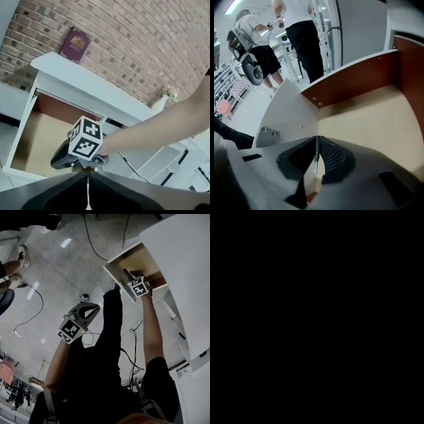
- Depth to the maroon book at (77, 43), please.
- 30.7 inches
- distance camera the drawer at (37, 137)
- 16.1 inches
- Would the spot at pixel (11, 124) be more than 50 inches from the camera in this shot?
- No
